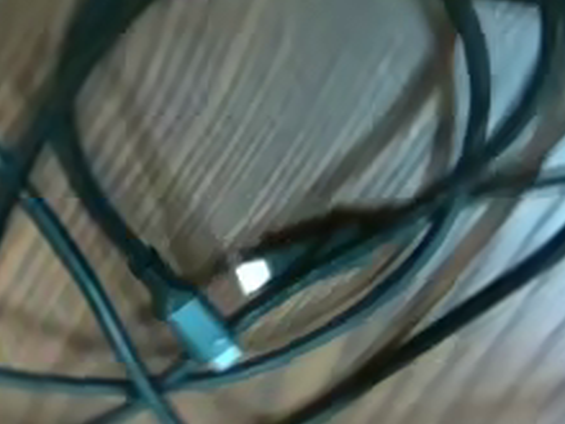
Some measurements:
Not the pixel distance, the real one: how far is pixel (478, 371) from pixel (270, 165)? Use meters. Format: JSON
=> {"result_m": 0.081}
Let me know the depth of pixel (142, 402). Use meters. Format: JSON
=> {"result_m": 0.232}
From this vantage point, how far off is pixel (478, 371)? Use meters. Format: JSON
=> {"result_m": 0.231}
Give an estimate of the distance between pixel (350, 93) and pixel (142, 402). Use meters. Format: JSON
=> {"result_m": 0.104}
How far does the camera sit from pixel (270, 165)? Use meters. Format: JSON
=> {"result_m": 0.197}
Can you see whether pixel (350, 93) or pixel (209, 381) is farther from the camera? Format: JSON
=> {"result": "pixel (209, 381)"}
